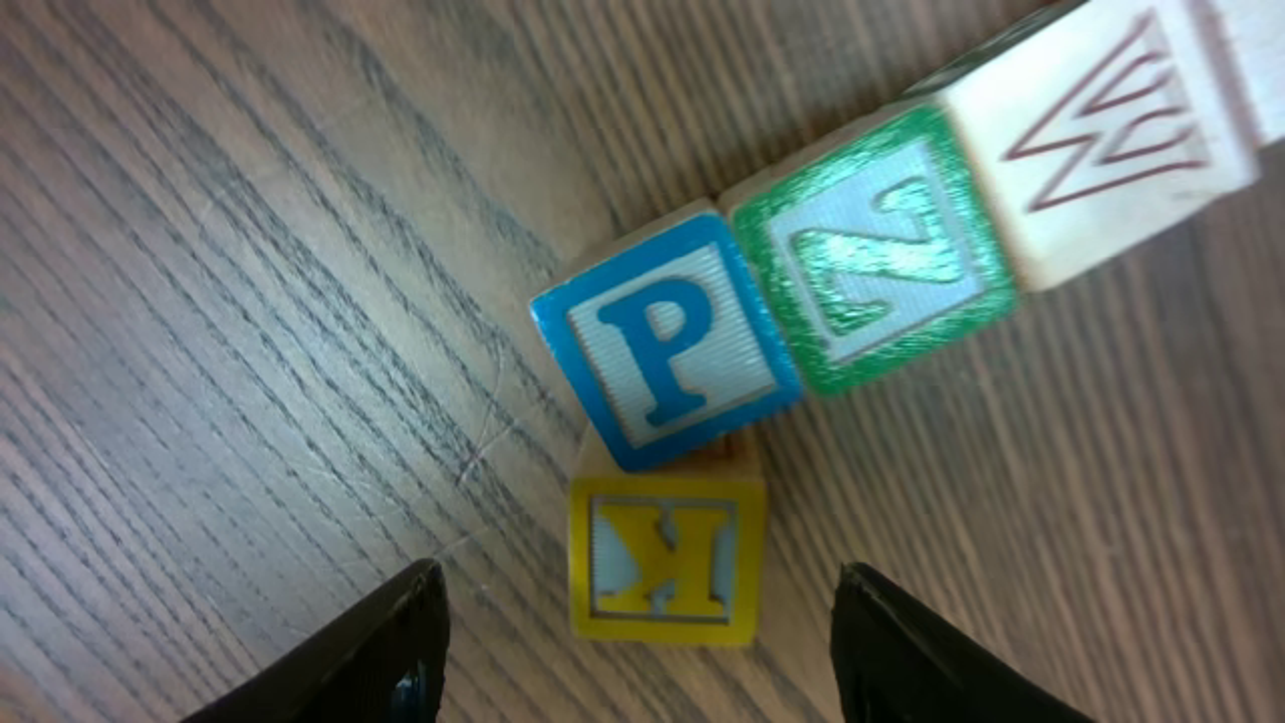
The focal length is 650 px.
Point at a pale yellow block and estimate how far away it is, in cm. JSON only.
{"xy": [667, 523], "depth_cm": 9.8}
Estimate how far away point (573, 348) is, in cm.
9.2
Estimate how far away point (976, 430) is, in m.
0.123
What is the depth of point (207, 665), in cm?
15.2
